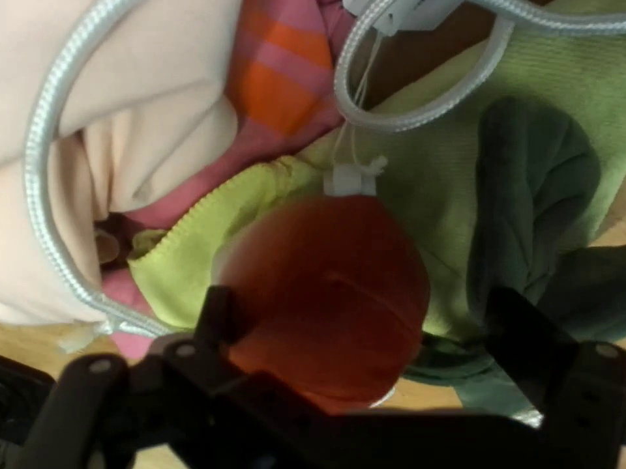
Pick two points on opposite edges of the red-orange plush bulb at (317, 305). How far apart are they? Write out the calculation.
True size ≈ 6.3 cm
Endpoints: (237, 317), (429, 290)
Size in the image = √((429 − 237)² + (317 − 290)²) = 194 px
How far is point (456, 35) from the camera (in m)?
0.18
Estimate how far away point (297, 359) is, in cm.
13.8
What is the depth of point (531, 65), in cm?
16.4
